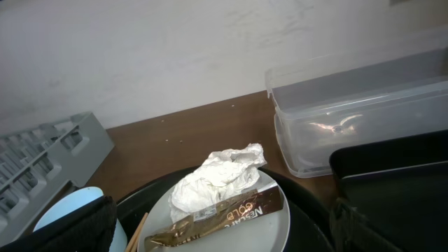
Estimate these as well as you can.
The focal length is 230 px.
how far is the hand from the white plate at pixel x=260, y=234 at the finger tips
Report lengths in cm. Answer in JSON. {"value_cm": 19}
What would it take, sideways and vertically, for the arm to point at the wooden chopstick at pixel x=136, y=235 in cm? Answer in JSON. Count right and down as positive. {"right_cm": -12, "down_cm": 19}
